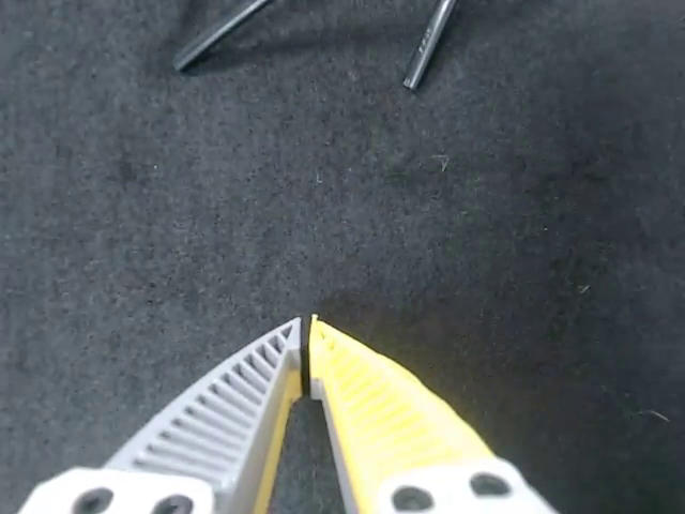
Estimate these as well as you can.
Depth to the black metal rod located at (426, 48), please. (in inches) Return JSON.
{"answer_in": 5.3}
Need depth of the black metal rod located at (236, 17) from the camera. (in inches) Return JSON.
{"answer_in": 5.5}
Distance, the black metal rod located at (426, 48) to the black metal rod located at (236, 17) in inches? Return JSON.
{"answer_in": 2.2}
